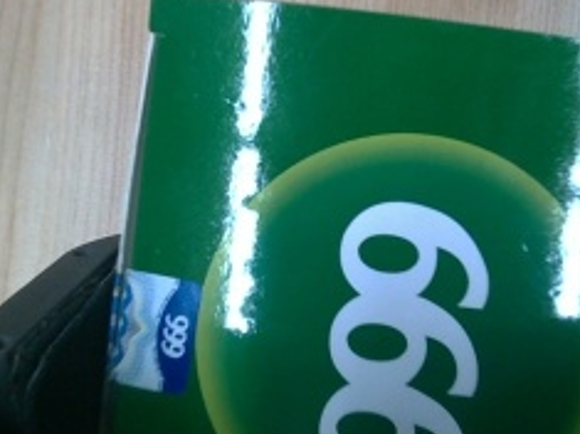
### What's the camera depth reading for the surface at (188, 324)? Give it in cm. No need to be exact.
about 8 centimetres

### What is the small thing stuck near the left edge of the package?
A blue and silvery label

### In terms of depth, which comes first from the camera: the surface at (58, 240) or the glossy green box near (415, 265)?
the glossy green box near (415, 265)

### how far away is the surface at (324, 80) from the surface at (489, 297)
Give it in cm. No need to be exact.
about 4 centimetres

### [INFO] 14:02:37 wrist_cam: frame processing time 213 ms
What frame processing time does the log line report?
The log line reports a frame processing time of 213 ms.

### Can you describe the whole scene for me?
A shiny green package with a yellow-green ringed circle and large pale numerals fills most of the view, with bright light reflecting off it. A small blue and silvery label sits near its left edge. Behind it is a light wood-grain surface, and a dark object shows at the lower left.

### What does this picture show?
It shows a close-up of a shiny green box printed with large pale numerals, on a light wood-grain surface.

